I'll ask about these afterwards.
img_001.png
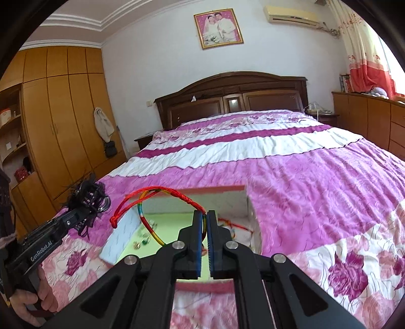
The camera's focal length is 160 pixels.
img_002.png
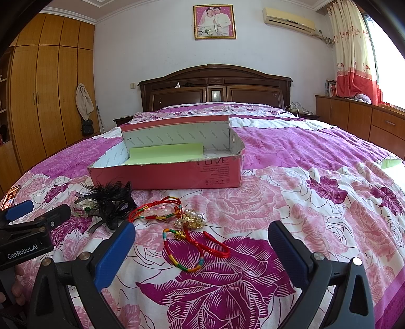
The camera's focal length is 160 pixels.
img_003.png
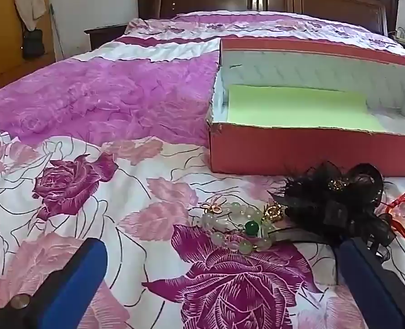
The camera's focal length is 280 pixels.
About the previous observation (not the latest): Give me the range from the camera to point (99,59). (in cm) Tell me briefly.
Point (99,59) sits about 178 cm away.
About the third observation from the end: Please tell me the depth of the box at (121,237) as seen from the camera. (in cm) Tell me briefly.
29 cm from the camera.
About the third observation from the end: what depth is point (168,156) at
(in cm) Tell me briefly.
It's roughly 84 cm from the lens.
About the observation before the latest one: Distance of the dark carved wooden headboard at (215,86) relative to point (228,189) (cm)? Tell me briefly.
approx 195 cm
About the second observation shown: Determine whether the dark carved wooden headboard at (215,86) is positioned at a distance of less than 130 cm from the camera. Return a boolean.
False
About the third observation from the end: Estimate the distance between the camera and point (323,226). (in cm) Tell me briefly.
Around 21 cm.
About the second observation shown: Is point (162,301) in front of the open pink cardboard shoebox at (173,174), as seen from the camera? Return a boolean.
True
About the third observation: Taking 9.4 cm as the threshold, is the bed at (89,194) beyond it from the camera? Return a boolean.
True
